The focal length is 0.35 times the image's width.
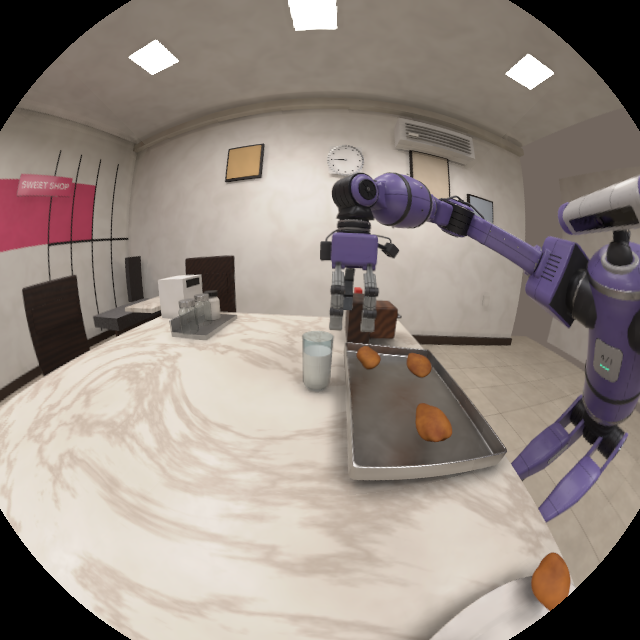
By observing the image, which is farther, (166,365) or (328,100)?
(328,100)

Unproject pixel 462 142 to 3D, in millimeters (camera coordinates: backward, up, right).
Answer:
(-1781, 2245, 1802)

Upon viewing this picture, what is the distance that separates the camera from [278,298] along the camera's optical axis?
2.814 metres

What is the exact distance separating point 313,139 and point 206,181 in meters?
1.543

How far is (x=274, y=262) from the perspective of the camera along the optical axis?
8.810 feet

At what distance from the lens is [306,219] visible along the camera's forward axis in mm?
2511

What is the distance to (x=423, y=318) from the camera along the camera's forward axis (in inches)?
108.75

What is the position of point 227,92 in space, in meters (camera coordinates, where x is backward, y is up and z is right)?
(-1.600, 2.891, -1.175)

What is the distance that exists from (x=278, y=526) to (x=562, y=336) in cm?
512.7

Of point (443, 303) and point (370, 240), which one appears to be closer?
point (370, 240)

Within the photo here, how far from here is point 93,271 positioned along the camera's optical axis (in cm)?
203.8

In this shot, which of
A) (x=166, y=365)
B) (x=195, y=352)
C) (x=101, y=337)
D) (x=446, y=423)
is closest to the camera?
(x=446, y=423)

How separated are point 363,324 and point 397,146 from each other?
290.0 centimetres

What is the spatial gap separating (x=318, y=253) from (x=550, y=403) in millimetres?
3143

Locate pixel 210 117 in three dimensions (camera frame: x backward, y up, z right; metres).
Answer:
(-1.981, 2.891, -1.563)

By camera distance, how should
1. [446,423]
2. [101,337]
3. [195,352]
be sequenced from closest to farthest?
[446,423] → [195,352] → [101,337]

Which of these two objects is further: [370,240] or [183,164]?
[183,164]

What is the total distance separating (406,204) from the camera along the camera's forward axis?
14.51 inches

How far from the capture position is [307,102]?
1913mm

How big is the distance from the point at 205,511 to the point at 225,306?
1.548 m

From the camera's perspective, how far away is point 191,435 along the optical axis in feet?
1.085

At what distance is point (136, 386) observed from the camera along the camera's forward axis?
0.434 meters

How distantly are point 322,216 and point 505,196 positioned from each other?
2796 millimetres
